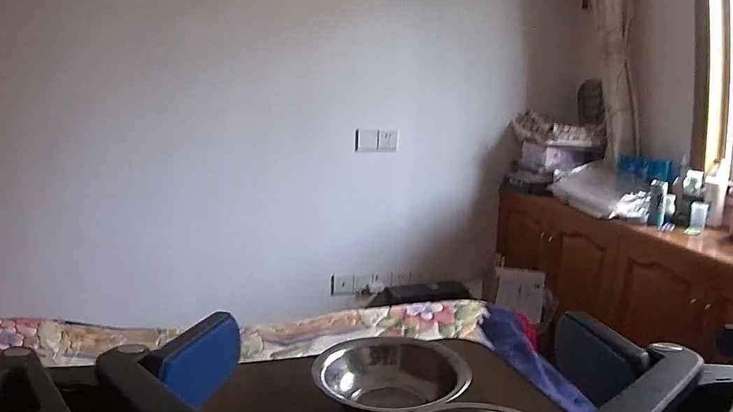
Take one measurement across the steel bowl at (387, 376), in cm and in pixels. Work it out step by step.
Physical span ≈ 12.7 cm
Edge pixels: (312, 376), (471, 376)
Span in the image = 471 - 312 = 159 px
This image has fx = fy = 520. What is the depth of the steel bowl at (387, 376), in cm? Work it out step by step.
Depth = focal length × physical span / span in the image = 520 × 12.7 / 159 = 41.5 cm
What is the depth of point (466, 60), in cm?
196.3
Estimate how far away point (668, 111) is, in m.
1.68
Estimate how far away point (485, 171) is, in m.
2.07
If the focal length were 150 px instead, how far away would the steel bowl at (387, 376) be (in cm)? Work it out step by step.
Depth = focal length × physical span / span in the image = 150 × 12.7 / 159 = 12.0 cm
